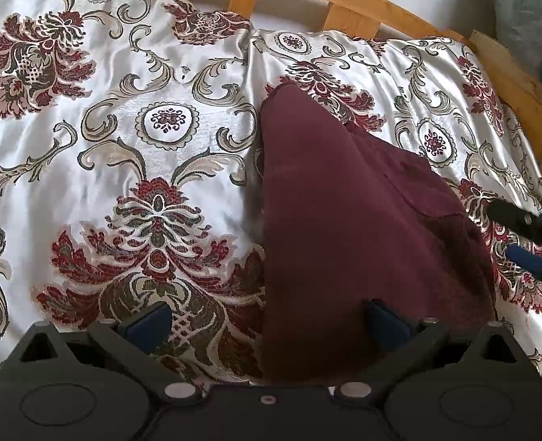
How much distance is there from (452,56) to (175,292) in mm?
588

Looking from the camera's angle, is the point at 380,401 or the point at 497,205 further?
the point at 497,205

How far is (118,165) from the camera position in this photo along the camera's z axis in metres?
0.231

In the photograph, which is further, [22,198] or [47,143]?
[47,143]

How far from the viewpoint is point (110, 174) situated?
0.224 m

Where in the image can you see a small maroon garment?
(345, 216)

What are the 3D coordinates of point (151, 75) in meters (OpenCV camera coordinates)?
(-0.146, -0.180, 0.318)

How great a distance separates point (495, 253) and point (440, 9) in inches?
25.12

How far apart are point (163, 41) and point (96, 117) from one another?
0.643 ft

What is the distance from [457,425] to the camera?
4.0 cm

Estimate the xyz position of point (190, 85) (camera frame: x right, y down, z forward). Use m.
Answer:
(-0.098, -0.166, 0.332)

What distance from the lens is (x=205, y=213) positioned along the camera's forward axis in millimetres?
232

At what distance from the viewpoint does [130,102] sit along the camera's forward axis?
0.919 ft

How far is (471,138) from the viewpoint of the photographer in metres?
0.391

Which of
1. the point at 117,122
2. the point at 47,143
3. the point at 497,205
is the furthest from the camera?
the point at 117,122

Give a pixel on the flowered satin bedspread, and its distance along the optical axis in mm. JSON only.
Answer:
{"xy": [105, 115], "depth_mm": 263}

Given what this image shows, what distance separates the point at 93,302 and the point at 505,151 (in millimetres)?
551

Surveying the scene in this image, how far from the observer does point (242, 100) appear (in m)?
0.324

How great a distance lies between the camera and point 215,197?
246 mm
